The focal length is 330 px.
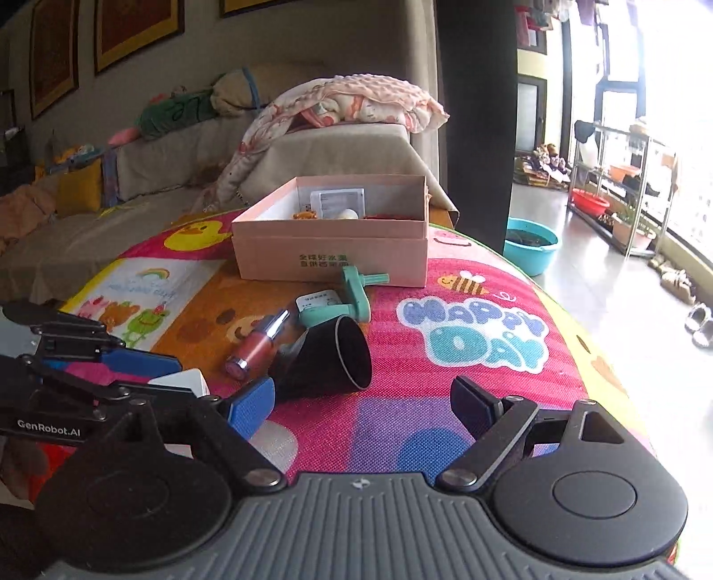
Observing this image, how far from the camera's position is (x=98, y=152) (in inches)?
50.99

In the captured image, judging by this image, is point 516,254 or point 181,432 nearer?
point 181,432

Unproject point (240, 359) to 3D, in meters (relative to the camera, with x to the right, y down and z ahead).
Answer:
(-0.085, 0.041, 0.221)

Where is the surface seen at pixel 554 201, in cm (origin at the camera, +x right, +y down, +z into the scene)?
(163.5, -85.0, 238.6)

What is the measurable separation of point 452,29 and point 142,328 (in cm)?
106.1

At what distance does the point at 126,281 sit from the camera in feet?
1.19

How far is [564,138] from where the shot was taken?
2.81 m

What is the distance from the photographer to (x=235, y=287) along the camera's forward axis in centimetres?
34.1

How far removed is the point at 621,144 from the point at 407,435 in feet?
9.01

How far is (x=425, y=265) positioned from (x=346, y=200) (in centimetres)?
20.2

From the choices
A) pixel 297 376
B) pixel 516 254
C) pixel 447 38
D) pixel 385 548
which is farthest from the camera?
pixel 516 254

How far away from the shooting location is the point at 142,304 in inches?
12.64

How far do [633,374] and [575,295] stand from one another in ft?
1.61

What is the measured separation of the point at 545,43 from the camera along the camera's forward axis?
2.26 meters

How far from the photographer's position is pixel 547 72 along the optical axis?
2.48m

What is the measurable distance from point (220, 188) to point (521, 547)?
2.416 ft

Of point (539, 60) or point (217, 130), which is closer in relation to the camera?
point (217, 130)

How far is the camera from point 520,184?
9.130 feet

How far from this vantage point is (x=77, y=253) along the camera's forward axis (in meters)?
0.77

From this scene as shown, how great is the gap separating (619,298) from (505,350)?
4.836 feet

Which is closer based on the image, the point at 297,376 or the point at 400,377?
the point at 297,376

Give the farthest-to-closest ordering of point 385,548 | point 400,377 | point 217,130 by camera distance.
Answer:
point 217,130, point 400,377, point 385,548

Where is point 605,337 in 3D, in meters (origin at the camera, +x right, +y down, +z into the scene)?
(0.940, 0.135, 1.026)
